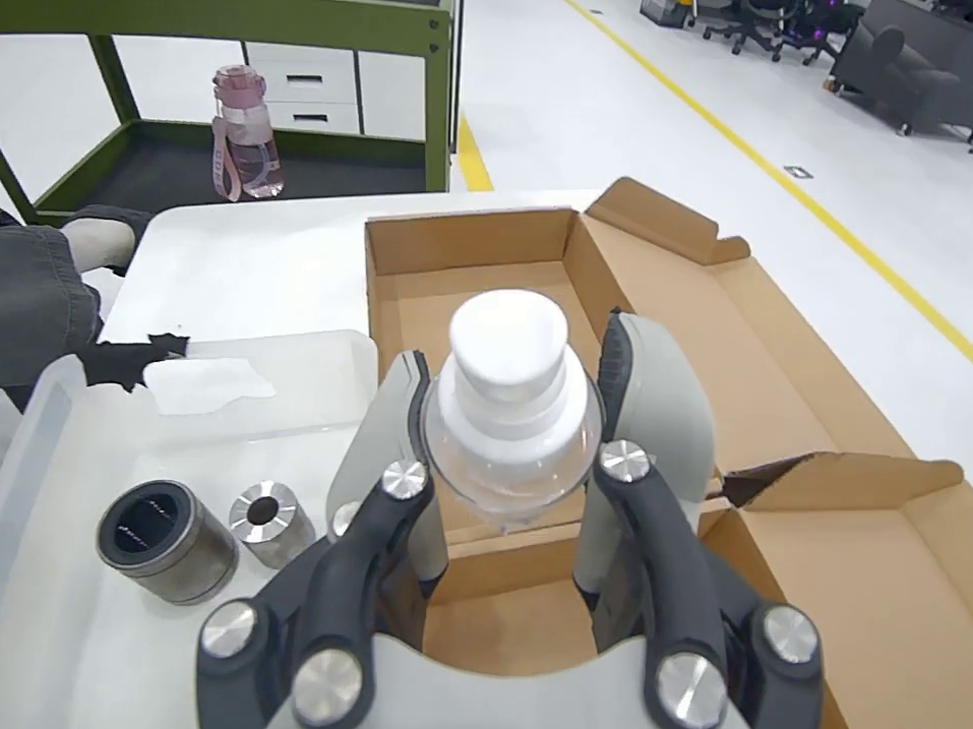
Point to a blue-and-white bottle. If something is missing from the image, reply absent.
absent
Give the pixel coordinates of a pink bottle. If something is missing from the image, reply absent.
(240, 136)
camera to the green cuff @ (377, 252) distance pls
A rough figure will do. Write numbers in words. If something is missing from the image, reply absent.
absent
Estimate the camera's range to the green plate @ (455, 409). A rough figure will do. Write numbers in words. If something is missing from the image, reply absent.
absent
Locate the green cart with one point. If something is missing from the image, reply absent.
(184, 10)
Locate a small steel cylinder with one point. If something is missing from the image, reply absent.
(268, 523)
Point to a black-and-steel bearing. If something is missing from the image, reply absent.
(164, 543)
